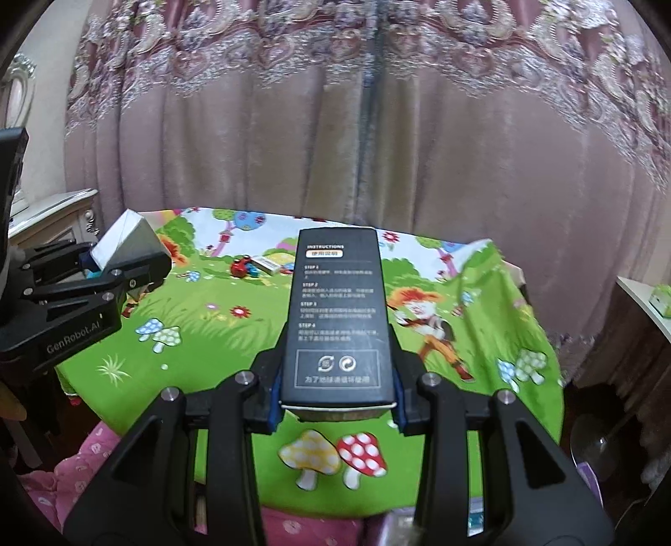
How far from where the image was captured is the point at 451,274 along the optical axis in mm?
570

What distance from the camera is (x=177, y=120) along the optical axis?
539 millimetres

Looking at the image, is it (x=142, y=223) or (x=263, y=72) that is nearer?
(x=142, y=223)

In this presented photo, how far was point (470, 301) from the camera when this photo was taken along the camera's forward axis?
45.5 centimetres

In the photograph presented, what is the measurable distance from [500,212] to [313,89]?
1.925 feet

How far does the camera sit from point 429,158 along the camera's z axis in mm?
579

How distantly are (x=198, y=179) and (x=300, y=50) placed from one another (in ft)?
1.539

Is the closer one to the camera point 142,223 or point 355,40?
point 142,223

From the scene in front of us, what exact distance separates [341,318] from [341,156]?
0.574 m

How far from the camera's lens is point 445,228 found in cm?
66.8

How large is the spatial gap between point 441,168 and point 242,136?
558mm

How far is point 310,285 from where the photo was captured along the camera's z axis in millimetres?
101

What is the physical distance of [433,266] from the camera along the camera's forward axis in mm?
622

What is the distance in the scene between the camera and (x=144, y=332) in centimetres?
33.5

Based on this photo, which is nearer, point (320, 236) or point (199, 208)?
point (320, 236)

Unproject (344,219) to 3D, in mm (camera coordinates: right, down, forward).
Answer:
(15, -118, 714)

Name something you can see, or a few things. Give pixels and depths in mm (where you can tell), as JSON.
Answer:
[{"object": "ornate floral lace valance", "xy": [377, 46]}, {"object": "bright green cartoon cloth", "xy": [218, 319], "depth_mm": 401}]

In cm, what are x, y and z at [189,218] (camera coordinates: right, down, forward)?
(-42.9, -12.6, 65.0)
